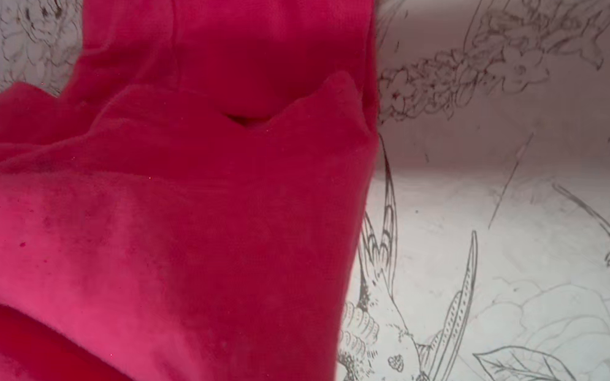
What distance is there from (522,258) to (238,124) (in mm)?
144

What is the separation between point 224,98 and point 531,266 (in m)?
0.168

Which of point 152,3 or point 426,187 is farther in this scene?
point 152,3

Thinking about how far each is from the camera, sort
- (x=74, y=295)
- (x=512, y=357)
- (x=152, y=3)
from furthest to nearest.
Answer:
(x=152, y=3) > (x=512, y=357) > (x=74, y=295)

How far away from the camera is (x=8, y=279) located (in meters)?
0.114

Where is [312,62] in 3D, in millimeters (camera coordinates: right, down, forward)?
(2, -60, 212)

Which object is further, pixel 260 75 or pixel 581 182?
pixel 260 75

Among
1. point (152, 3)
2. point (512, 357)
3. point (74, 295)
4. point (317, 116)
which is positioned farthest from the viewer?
point (152, 3)

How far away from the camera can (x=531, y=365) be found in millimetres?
203

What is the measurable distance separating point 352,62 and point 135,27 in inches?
5.45

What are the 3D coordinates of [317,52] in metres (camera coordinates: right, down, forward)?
(0.004, -0.064, 0.211)

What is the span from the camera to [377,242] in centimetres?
22.3

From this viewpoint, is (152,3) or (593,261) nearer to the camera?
(593,261)

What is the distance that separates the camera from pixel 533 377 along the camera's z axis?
0.204 m

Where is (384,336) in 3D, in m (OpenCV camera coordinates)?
(0.041, 0.074, 0.226)

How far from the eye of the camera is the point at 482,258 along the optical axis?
0.206 metres

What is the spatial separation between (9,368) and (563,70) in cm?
23.3

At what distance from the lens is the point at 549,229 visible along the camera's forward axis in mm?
195

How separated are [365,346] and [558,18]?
6.65 inches

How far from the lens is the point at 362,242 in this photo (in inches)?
8.91

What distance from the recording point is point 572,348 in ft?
0.647

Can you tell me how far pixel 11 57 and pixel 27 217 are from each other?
0.927ft

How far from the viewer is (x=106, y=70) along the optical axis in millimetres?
248
